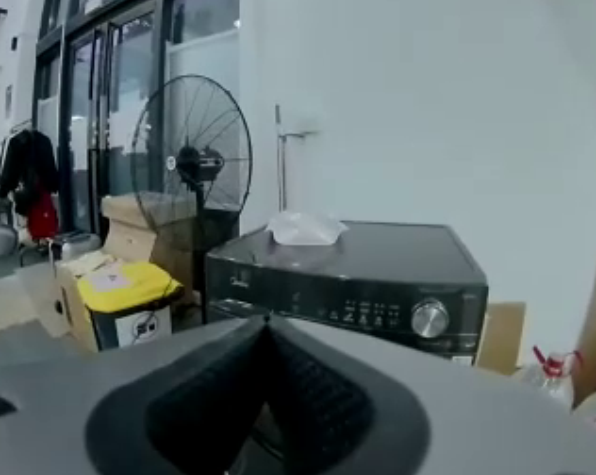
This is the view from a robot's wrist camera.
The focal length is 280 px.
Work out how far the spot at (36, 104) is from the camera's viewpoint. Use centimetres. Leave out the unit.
269.5

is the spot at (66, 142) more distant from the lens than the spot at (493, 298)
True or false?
True

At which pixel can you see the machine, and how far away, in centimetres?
(357, 261), 62.8 cm

